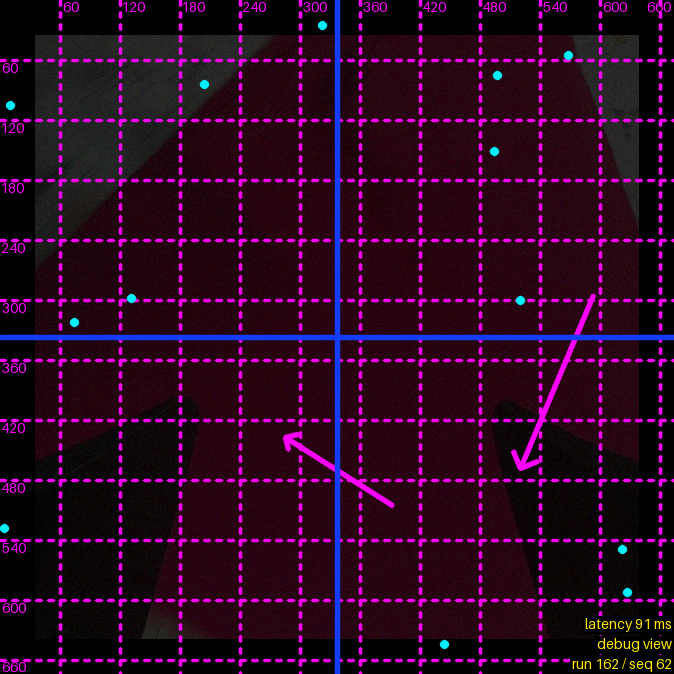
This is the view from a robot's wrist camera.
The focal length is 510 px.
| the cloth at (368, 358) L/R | right |
